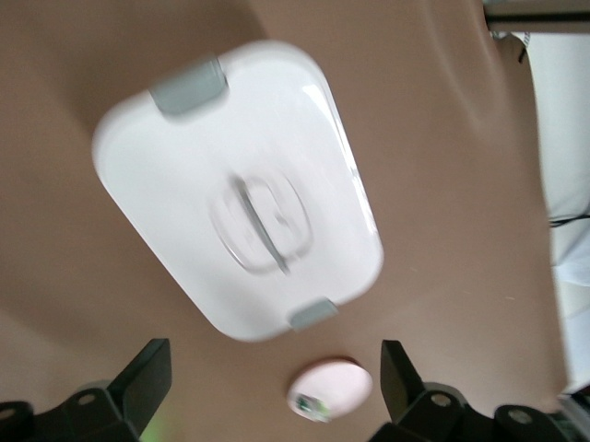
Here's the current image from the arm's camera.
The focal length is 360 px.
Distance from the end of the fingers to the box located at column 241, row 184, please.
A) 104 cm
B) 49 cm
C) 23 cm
C
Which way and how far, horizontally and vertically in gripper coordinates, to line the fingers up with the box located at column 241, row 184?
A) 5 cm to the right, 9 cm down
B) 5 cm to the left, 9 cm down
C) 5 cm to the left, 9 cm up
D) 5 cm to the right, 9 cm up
C
